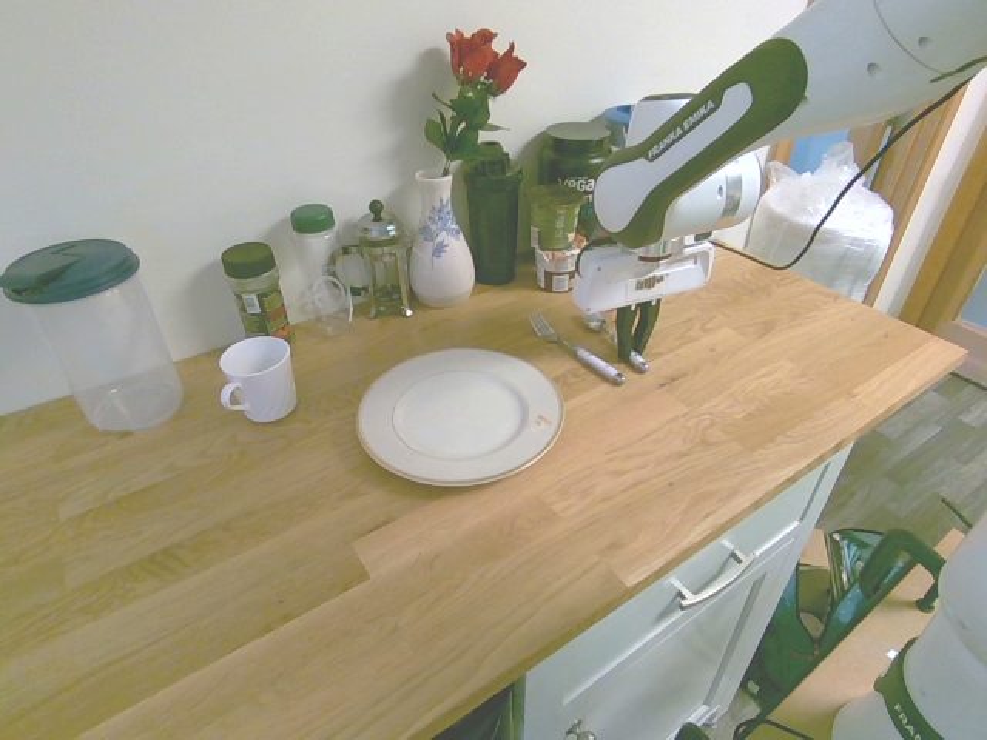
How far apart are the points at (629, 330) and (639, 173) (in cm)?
29.8
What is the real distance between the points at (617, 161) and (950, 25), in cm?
27.5
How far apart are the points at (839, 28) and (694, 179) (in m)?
0.145
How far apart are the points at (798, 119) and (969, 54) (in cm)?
10.2
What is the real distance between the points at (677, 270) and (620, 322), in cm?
10.1
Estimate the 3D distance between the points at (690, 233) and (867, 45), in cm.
24.2
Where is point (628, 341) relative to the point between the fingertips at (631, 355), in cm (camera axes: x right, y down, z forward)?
-1.2, -1.9, -3.3
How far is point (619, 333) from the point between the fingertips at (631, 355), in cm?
4.4
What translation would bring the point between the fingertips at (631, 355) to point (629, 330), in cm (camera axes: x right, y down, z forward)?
-1.2, -3.3, -4.3
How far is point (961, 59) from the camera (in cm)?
38.6
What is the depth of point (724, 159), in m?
0.501
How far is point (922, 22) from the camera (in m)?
0.376
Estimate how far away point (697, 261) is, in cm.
80.4
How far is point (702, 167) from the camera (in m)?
0.512
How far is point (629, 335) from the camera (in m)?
0.837
